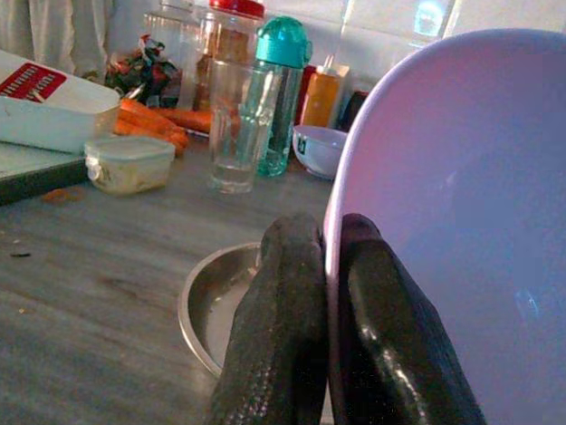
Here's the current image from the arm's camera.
Comparing point (453,170) with point (151,224), the nearer to the camera is point (453,170).
Looking at point (144,51) and point (254,309), the camera sits closer to point (254,309).
Point (280,249) sits 73 mm from the camera.
